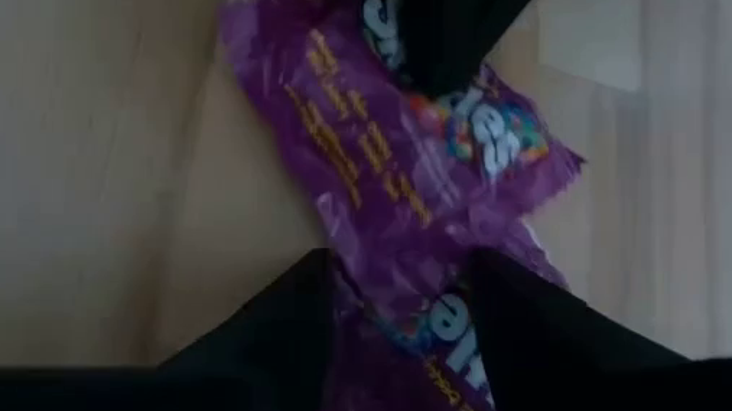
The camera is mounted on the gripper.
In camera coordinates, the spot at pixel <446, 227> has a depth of 106mm.
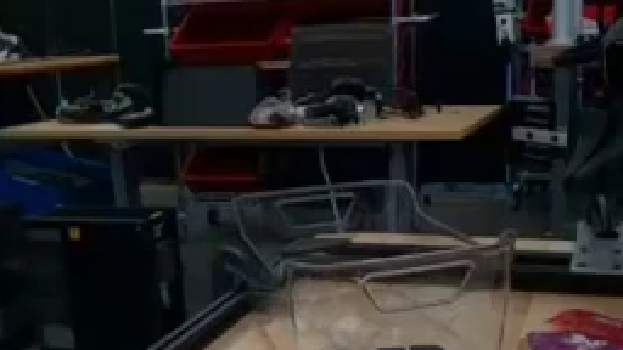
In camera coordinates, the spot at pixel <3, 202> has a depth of 2822mm.
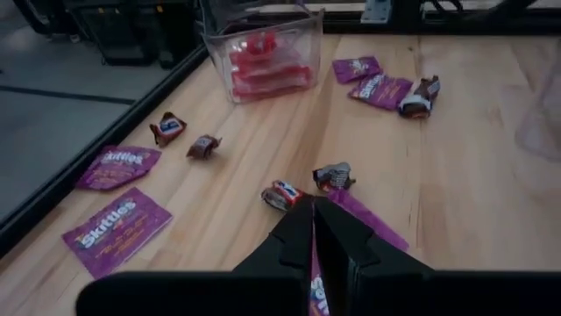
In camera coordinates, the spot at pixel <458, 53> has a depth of 462mm.
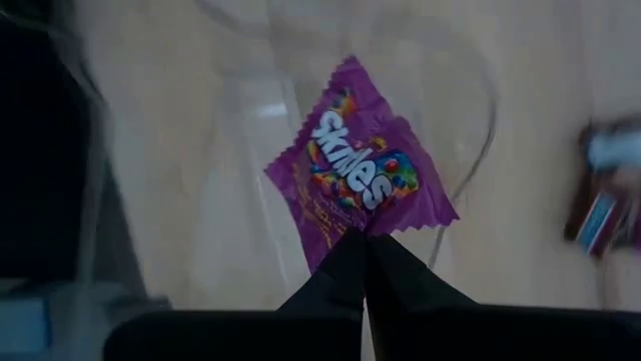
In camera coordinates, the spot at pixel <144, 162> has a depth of 249mm.
